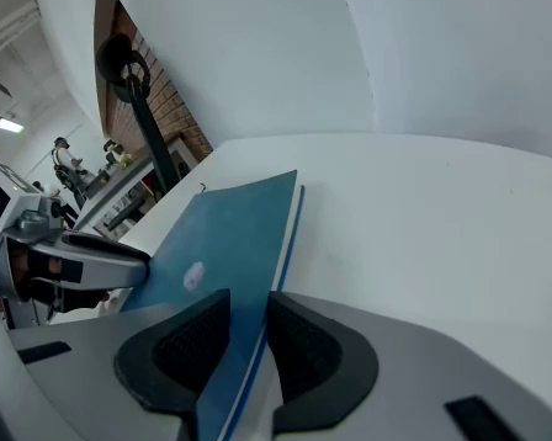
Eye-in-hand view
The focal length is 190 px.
Depth-wise, point (264, 243) or point (102, 197): which comes first? Reply in plain English.
Answer:
The closer one is point (264, 243).
Depth-wise, point (316, 246) or point (359, 281): which comes first? Reply in plain English.
Answer:
The closer one is point (359, 281).
Depth-wise, point (309, 115) or point (95, 113): which comes first? Reply in plain English.
Answer:
The closer one is point (309, 115).
the depth at point (267, 109), in metres? Reply in plain English.
Answer:
I'd say 0.248m.
If you measured straight from point (267, 109) to point (102, 197) with a ruler, what would you get, in metres? Reply in plain English.
Answer:
Roughly 0.963m in a straight line.
Distance of point (359, 281) relative to point (309, 115), in metres? Reply in plain English.
Answer:
It comes to 0.204m.
